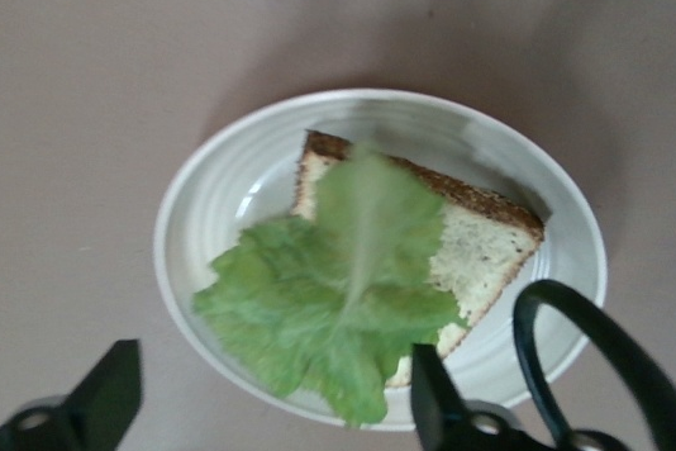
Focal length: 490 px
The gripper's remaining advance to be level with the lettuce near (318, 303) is 0.03 m.
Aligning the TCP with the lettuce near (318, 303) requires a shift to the right.
